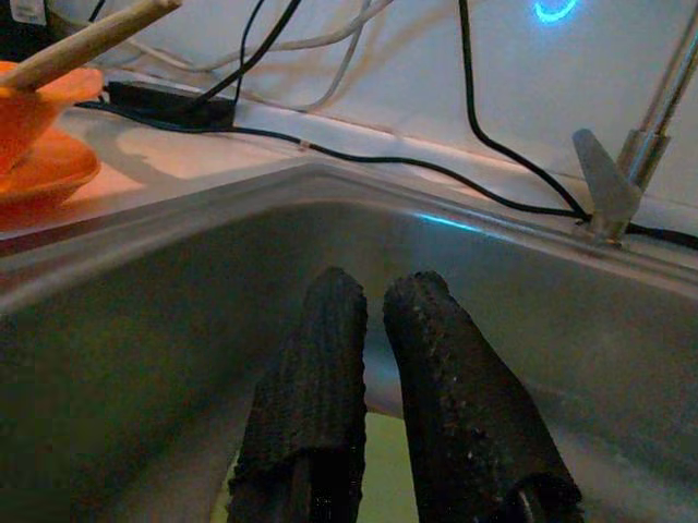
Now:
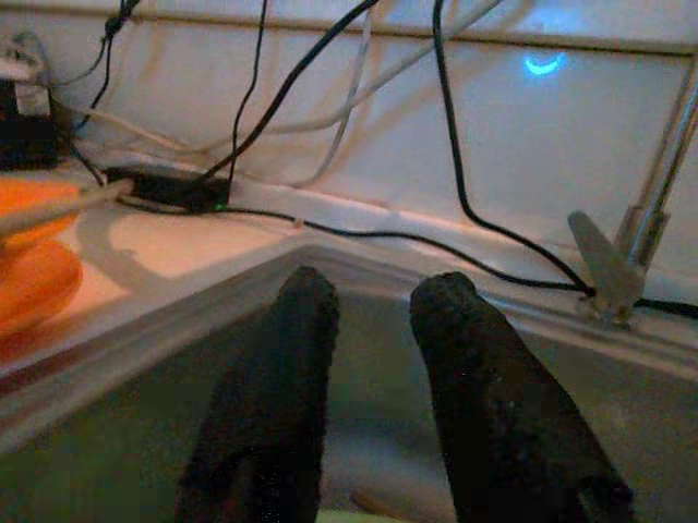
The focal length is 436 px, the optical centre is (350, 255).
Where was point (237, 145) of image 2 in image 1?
[244, 61]
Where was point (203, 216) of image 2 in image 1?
[209, 134]
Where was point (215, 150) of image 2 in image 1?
[219, 69]
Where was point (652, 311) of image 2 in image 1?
[643, 238]
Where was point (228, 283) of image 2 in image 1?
[239, 186]
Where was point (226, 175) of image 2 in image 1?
[231, 97]
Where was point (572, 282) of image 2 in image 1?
[570, 209]
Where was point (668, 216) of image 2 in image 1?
[668, 138]
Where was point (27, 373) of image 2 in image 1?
[56, 232]
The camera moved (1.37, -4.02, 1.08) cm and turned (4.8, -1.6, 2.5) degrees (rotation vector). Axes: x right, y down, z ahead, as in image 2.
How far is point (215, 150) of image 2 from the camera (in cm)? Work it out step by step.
In image 1: (219, 69)
Lens distortion: small
With the camera's turn undone = (219, 69) rotated by (-4.8, 1.6, -2.5) degrees = (229, 117)
Parallax in y = 117 - 150 = -33 px
Pixels from centre = 117 - 255 = -138 px
Depth = (focal length * move down - pixels from centre * move ahead) / parallax = (436 * (-4.02) - (-138) * 1.08) / (-33) = (-1752.72 - (-149.04)) / (-33) = -1603.68 / (-33) = 48.6 cm
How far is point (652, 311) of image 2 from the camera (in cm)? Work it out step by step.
In image 1: (643, 238)
Lens distortion: small
With the camera's turn undone = (643, 238) rotated by (-4.8, 1.6, -2.5) degrees = (660, 261)
Parallax in y = 261 - 311 = -50 px
Pixels from centre = 261 - 255 = 6 px
Depth = (focal length * move down - pixels from centre * move ahead) / parallax = (436 * (-4.02) - 6 * 1.08) / (-50) = (-1752.72 - 6.48) / (-50) = -1759.2 / (-50) = 35.2 cm
